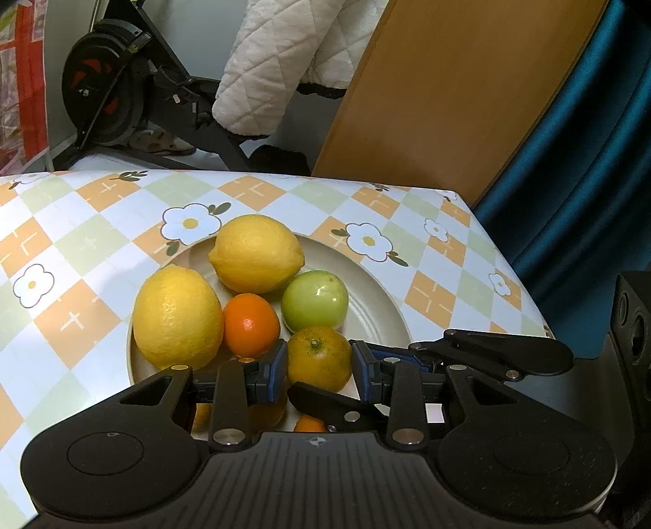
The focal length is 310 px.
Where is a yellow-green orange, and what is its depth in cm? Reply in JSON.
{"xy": [319, 357], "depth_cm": 16.4}
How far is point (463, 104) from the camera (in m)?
0.398
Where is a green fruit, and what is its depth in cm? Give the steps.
Location: (315, 301)
Opposite edges: (280, 304), (349, 297)
Size in pixels = √((349 − 280)² + (304 − 297)²) = 69 px
True size ≈ 4.6 cm
Depth = focal length × true size ÷ size in pixels = 310 × 4.6 ÷ 69 = 20.7 cm
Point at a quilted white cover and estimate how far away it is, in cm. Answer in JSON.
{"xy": [277, 65], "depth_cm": 49.4}
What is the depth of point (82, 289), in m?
0.182
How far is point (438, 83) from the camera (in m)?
0.382
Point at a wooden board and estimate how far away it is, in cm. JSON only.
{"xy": [447, 93], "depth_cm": 39.1}
